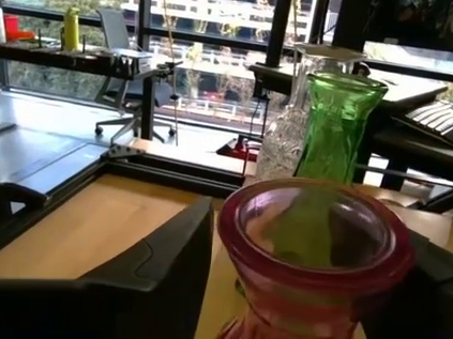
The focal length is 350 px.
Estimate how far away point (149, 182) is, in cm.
60.0
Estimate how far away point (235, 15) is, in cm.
305.3
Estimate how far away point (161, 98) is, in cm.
242.8
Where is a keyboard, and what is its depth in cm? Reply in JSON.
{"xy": [444, 121], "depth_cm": 91.6}
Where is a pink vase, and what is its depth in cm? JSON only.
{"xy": [314, 237], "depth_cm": 9.2}
